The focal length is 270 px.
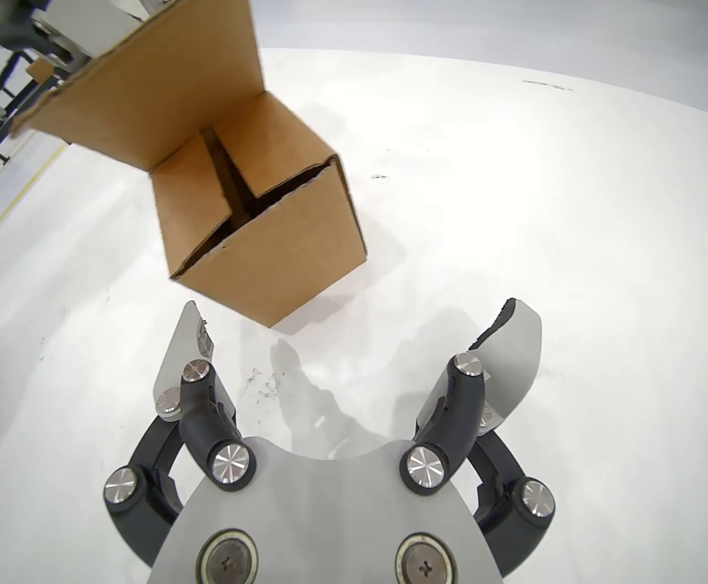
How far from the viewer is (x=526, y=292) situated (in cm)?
13.8

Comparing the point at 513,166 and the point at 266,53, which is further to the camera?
the point at 266,53

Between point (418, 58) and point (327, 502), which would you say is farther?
point (418, 58)

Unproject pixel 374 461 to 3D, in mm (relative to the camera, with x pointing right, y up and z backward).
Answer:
(9, -40, -60)

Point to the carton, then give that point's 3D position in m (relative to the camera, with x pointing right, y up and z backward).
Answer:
[259,238], at (-0.034, 0.022, -0.116)

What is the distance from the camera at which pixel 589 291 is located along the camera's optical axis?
0.420ft

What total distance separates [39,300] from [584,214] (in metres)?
0.491

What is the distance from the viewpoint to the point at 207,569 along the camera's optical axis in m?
0.046

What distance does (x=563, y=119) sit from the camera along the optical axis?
0.554ft

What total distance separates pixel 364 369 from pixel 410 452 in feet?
0.301

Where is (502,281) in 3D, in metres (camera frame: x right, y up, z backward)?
(0.093, 0.003, -0.144)

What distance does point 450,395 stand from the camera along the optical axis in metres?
0.071

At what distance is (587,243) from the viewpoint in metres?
0.137

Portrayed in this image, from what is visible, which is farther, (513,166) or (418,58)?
(418,58)

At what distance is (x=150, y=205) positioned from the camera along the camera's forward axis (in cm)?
27.7

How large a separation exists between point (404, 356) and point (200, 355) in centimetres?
10.0

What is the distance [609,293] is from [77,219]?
0.505 m

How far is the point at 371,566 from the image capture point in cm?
4.6
